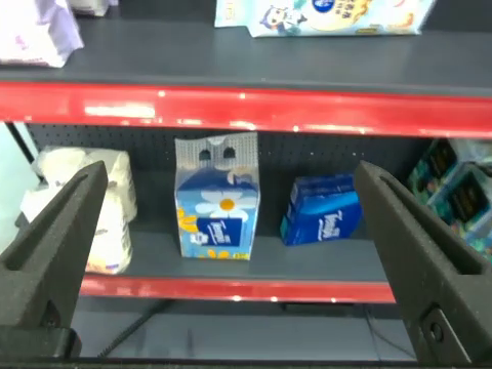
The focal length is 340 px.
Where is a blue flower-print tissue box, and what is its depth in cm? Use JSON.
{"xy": [217, 209], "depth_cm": 55.0}
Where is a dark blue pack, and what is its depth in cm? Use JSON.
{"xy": [326, 209], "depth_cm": 60.3}
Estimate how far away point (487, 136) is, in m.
0.338
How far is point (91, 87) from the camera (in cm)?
33.5
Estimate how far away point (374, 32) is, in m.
0.400
